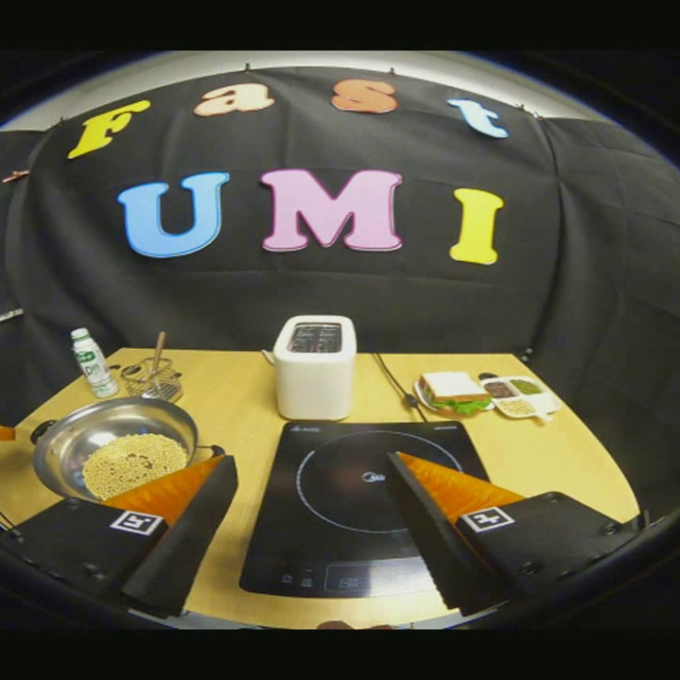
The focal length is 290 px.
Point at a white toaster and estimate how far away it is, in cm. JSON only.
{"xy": [315, 369], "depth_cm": 41.8}
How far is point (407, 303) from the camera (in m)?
0.800
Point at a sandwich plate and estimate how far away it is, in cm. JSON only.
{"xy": [455, 390], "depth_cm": 47.9}
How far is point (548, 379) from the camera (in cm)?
77.6
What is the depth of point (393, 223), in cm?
67.2
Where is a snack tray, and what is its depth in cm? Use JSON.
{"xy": [524, 391], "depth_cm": 50.4}
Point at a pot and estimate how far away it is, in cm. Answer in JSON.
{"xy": [81, 426], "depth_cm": 35.9}
